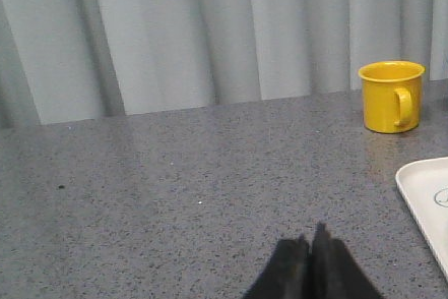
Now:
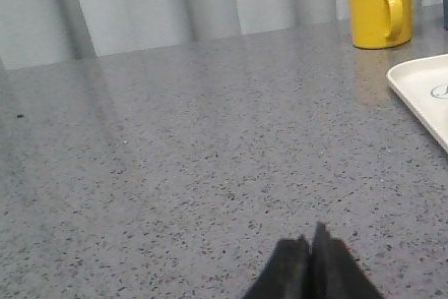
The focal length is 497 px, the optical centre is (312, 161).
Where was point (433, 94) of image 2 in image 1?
[436, 199]
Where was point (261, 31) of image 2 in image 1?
[279, 96]
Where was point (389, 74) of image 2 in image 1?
[397, 176]
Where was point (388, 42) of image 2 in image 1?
[397, 129]
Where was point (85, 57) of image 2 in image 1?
[116, 115]
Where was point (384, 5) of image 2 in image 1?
[395, 99]
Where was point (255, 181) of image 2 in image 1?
hidden
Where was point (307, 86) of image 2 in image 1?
[322, 175]
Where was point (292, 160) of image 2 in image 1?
hidden
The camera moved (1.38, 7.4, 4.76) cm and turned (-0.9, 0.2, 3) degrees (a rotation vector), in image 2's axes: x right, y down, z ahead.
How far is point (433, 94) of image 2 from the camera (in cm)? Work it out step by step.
Same point in image 1: (436, 199)
Lens distortion: small
With the camera's turn undone = (436, 199) rotated by (0.9, -0.2, -3) degrees = (436, 185)
Disparity in y = 185 - 94 = 91 px
Pixels from centre = 185 - 161 = 24 px
Depth = (focal length * move down - pixels from centre * move ahead) / disparity = (497 * 7.4 - 24 * 4.76) / 91 = (3677.8 - 114.24) / 91 = 3563.56 / 91 = 39.2 cm
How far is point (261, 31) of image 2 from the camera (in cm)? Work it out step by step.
Same point in image 1: (279, 96)
Lens distortion: small
With the camera's turn undone = (279, 96) rotated by (0.9, -0.2, -3) degrees = (274, 90)
Disparity in y = 90 - 31 = 59 px
Pixels from centre = 90 - 161 = -71 px
Depth = (focal length * move down - pixels from centre * move ahead) / disparity = (497 * 7.4 - (-71) * 4.76) / 59 = (3677.8 - (-337.96)) / 59 = 4015.76 / 59 = 68.1 cm
